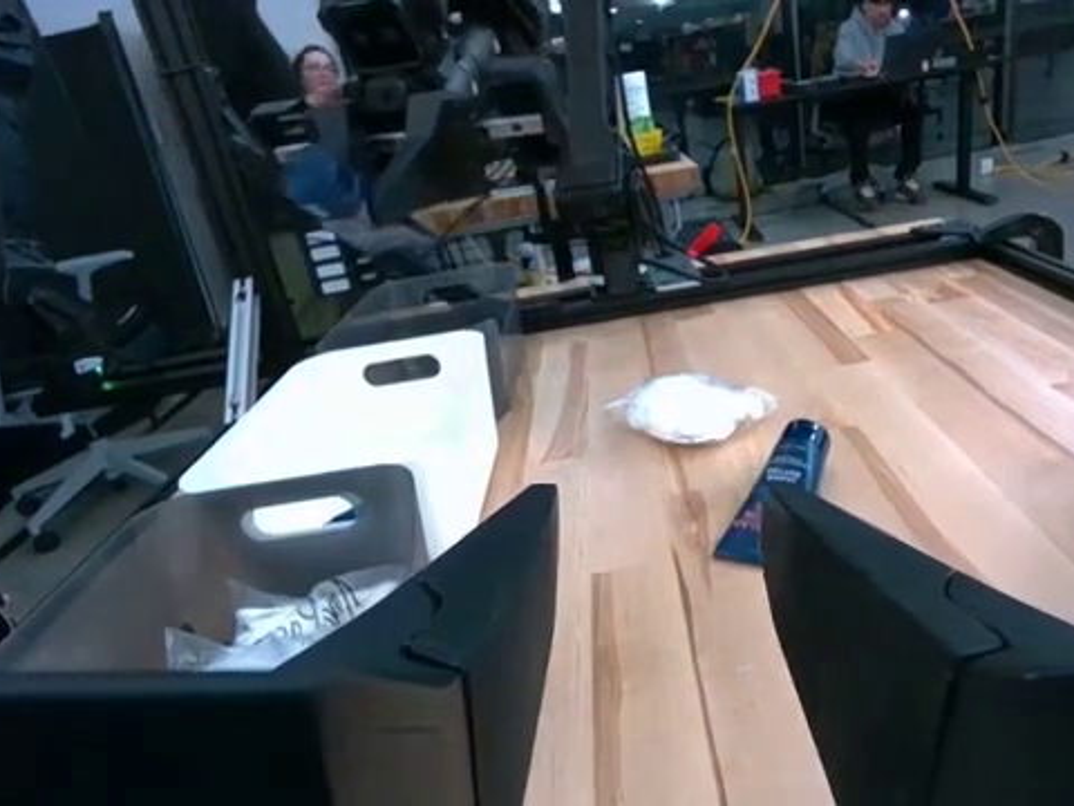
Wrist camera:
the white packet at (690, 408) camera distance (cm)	50.0
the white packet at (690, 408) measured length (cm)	12.5
